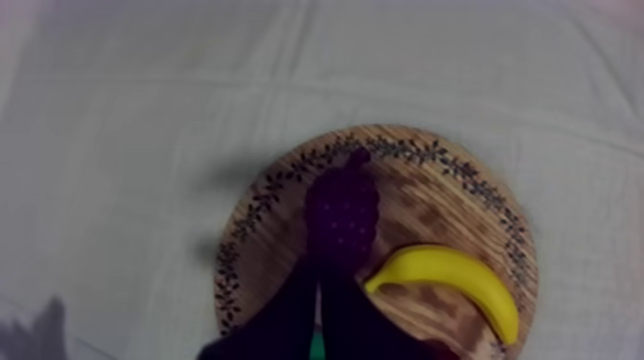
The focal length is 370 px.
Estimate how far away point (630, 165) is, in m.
0.331
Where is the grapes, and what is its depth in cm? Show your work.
Pixel: (342, 215)
Opposite edges: (305, 212), (378, 212)
Size in pixels = 378 − 305 = 73 px
Actual size ≈ 6.0 cm
Distance = focal length × actual size / size in pixels = 370 × 6.0 / 73 = 30.4 cm
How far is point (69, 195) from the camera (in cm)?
36.9
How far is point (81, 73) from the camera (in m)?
0.403
